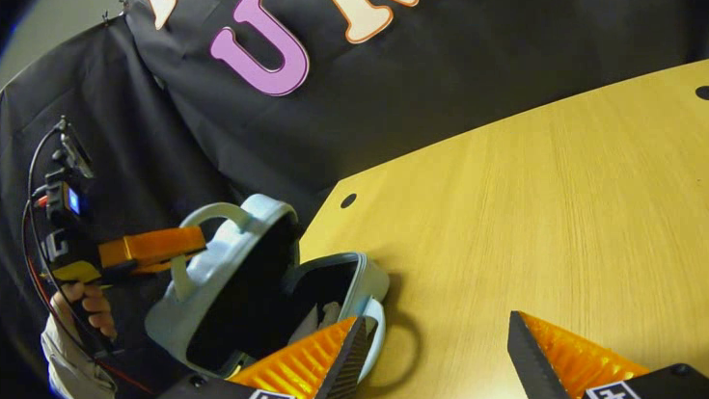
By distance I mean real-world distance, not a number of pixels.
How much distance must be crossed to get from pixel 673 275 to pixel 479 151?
480 millimetres

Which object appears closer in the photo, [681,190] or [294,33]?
[681,190]

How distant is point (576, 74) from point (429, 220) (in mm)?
474

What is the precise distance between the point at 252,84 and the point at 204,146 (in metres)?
0.47

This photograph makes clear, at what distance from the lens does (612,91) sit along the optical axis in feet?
1.38

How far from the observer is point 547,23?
0.42 metres

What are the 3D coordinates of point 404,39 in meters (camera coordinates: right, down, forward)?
(0.090, -0.402, 0.596)

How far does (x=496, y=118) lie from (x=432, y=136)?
178 millimetres

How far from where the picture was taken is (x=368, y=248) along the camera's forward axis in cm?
62.5

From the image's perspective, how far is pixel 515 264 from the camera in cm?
33.9

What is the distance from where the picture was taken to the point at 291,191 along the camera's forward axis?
117.0 centimetres

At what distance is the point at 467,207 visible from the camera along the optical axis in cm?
49.6

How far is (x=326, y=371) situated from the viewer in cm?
9.9

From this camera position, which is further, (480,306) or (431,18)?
(431,18)

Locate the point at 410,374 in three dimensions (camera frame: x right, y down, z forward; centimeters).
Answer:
(5.4, 24.9, 32.4)

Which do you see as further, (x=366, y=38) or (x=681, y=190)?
(x=366, y=38)

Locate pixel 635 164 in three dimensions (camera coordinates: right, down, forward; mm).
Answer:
(375, -55, 287)

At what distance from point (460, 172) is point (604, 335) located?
456mm

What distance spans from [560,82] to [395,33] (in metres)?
0.39

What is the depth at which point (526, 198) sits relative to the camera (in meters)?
0.41

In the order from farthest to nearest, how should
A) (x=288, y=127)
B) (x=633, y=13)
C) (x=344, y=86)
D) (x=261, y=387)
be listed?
(x=288, y=127) → (x=344, y=86) → (x=633, y=13) → (x=261, y=387)

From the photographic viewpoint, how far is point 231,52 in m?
0.79

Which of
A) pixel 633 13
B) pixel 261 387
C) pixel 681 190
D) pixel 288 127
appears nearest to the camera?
pixel 261 387
